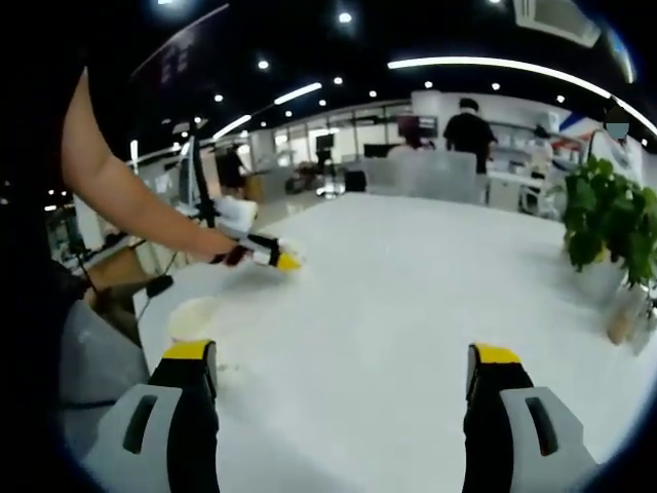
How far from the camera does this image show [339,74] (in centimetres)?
338.4

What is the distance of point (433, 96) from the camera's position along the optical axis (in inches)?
145.40

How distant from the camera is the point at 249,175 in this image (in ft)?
16.221

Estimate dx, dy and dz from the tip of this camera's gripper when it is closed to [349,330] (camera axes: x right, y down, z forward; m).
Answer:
(0.003, 0.067, 0.188)

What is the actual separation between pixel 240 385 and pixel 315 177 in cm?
579.3

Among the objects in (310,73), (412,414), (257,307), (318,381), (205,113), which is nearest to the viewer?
(412,414)

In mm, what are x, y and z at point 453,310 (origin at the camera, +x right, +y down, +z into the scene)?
(191, 103, 322)

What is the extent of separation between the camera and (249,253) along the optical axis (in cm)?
39.0

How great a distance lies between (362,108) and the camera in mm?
4919

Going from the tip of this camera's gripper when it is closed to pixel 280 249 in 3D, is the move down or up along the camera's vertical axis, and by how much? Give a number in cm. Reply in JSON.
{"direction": "up", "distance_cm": 5.7}

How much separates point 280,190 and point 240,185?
1126 millimetres

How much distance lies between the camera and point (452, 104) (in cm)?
353.9

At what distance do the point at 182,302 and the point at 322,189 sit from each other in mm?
5279

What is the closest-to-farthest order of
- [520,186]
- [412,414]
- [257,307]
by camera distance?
[412,414] → [257,307] → [520,186]

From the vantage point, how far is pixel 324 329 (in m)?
0.323

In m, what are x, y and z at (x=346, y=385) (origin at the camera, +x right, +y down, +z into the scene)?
(0.008, 0.165, 0.228)

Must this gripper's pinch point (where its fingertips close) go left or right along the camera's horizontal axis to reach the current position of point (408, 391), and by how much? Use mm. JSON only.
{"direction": "right", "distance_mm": 69}

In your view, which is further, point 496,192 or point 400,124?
point 400,124

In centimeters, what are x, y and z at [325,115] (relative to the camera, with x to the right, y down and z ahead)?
(-37.7, -364.1, 508.9)

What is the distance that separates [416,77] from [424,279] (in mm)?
5061

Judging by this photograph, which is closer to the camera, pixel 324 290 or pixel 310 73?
pixel 324 290

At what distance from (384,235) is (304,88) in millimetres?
4457

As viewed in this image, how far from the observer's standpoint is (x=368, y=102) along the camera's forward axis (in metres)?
4.811

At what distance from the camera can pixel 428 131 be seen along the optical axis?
2514mm

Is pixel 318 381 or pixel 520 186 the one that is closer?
pixel 318 381

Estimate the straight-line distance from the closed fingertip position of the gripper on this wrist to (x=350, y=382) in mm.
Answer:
149

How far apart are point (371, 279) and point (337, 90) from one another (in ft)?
18.320
